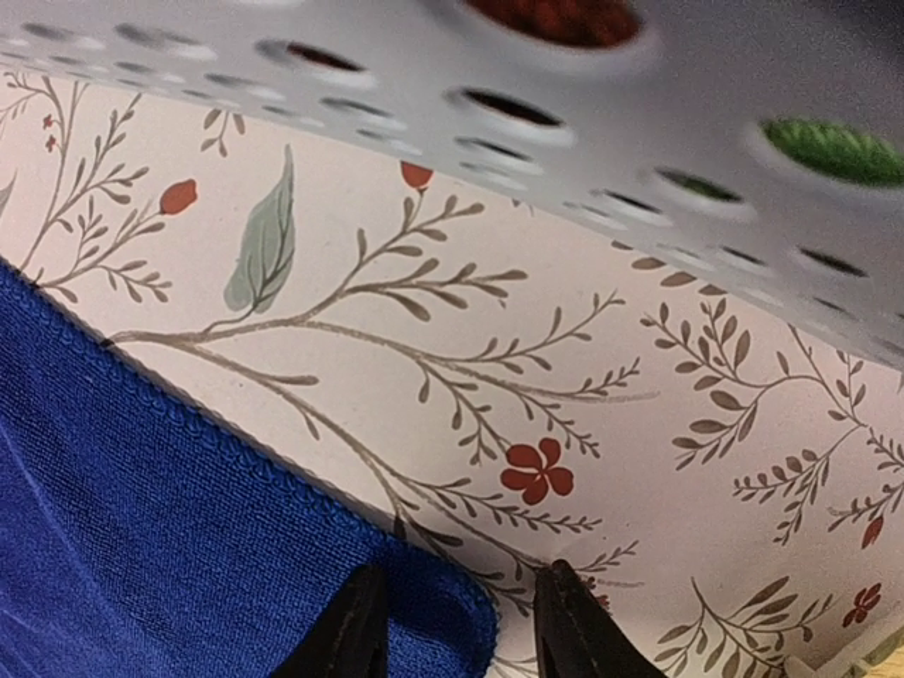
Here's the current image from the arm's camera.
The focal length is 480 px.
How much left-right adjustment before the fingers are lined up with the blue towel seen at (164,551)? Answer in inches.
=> 2.8 inches to the left.
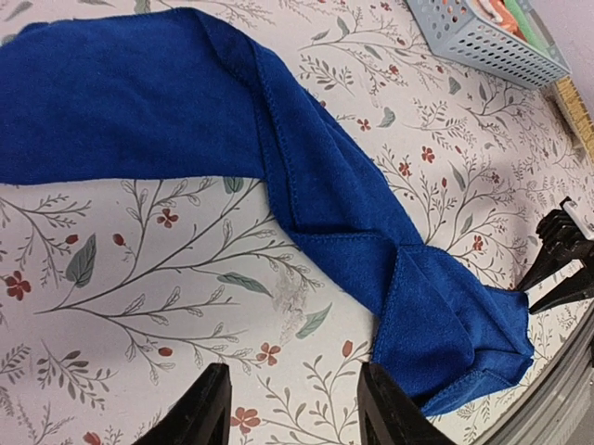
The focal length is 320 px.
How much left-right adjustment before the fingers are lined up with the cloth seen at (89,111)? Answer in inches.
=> 5.4 inches to the left.
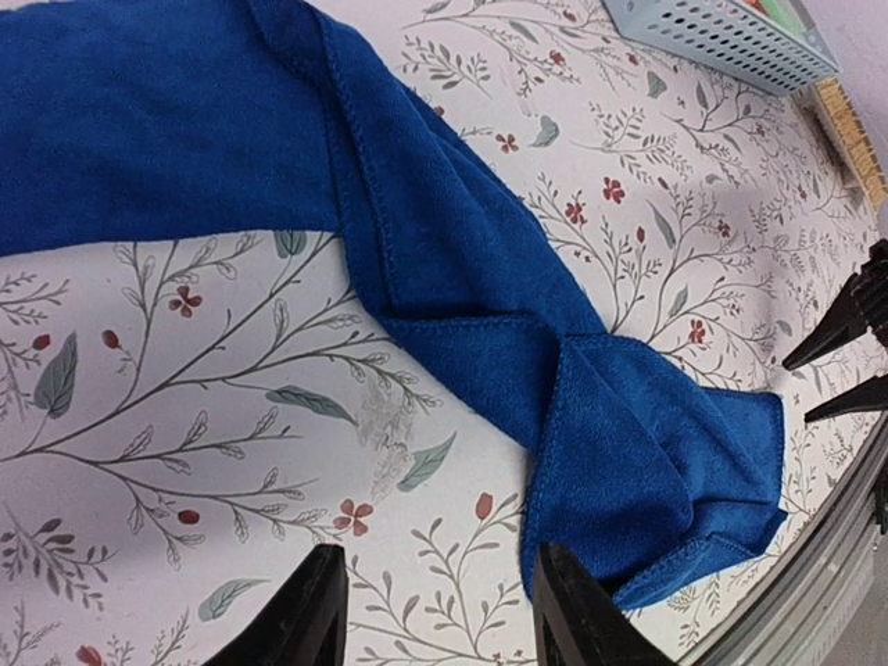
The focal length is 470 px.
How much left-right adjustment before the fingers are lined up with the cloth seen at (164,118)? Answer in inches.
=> 4.6 inches to the left.
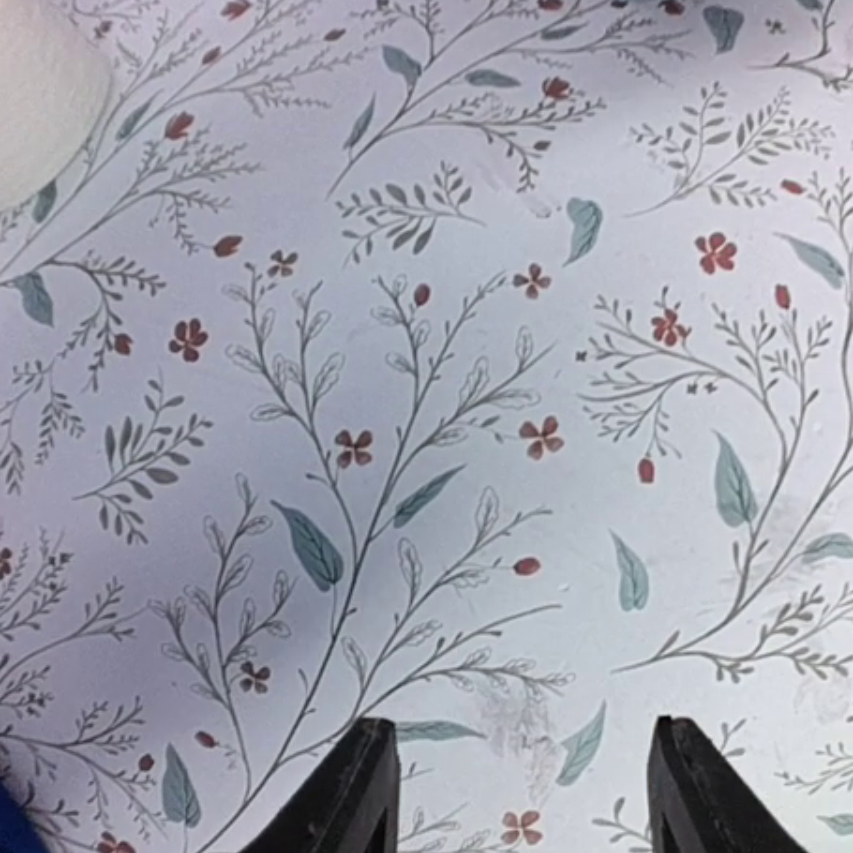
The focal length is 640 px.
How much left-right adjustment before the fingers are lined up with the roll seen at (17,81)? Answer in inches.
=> 8.2 inches to the left.
